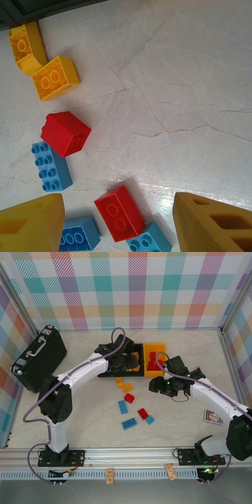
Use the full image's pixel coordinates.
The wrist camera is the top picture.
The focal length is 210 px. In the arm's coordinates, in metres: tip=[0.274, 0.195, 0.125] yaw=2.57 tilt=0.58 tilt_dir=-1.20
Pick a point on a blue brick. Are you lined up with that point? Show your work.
Blue brick: at (51, 166)
Spot straight below the gripper: (174, 149)
Offset right in the image: about -0.141 m
Offset up in the image: about -0.032 m
Image right, in the arm's axes = (cos(yaw), sin(yaw)) = (cos(2.57), sin(2.57)) = (-0.841, 0.541)
Image up, in the arm's axes = (-sin(yaw), cos(yaw)) = (-0.541, -0.841)
Move = offset right * image right + offset up * image up = -0.141 * (-0.841, 0.541) + (-0.032) * (-0.541, -0.841) = (0.136, -0.049) m
New position = tip + move = (0.274, 0.195) + (0.136, -0.049) = (0.410, 0.146) m
Length of the move = sqrt(0.136^2 + (-0.049)^2) = 0.145 m
Lined up (within 0.02 m)? 0.145 >= 0.02, so no
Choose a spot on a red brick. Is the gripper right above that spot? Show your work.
Red brick: at (67, 133)
Spot straight below the gripper: (174, 149)
Offset right in the image: about -0.101 m
Offset up in the image: about 0.015 m
Image right, in the arm's axes = (cos(yaw), sin(yaw)) = (cos(2.57), sin(2.57)) = (-0.841, 0.541)
Image up, in the arm's axes = (-sin(yaw), cos(yaw)) = (-0.541, -0.841)
Move = offset right * image right + offset up * image up = -0.101 * (-0.841, 0.541) + 0.015 * (-0.541, -0.841) = (0.077, -0.067) m
New position = tip + move = (0.274, 0.195) + (0.077, -0.067) = (0.351, 0.128) m
Length of the move = sqrt(0.077^2 + (-0.067)^2) = 0.102 m
Lined up (within 0.02 m)? 0.102 >= 0.02, so no
